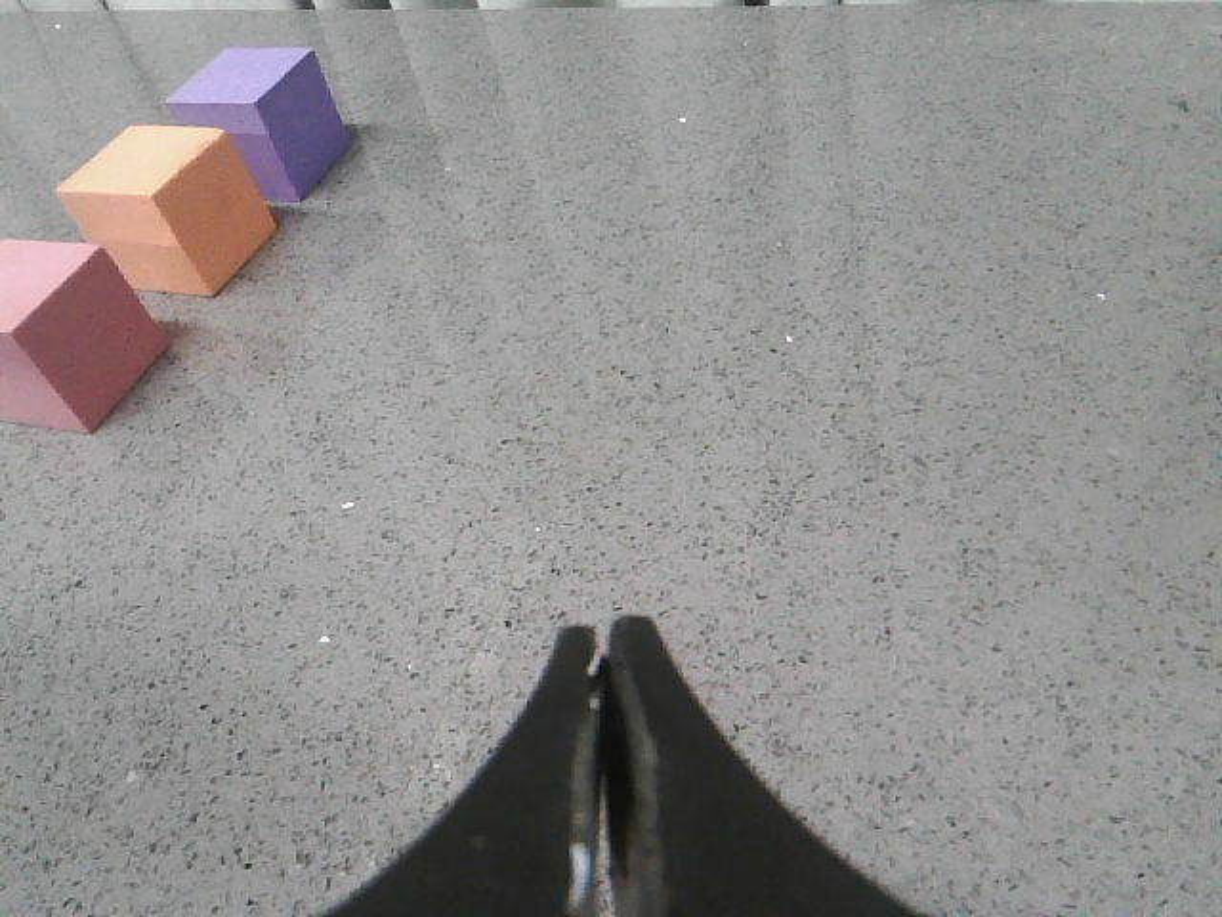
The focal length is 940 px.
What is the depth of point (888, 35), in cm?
54.5
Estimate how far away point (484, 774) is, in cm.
8.1
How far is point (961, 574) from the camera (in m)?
0.299
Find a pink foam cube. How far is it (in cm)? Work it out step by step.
Pixel: (79, 335)
Edge pixels: (84, 245), (84, 430)
Size in the image = 430 − 245 = 185 px
Real size ≈ 8.1 cm
Depth = focal length × real size / size in the image = 940 × 8.1 / 185 = 41.2 cm
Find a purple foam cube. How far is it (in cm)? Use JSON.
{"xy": [260, 94], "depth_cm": 49.2}
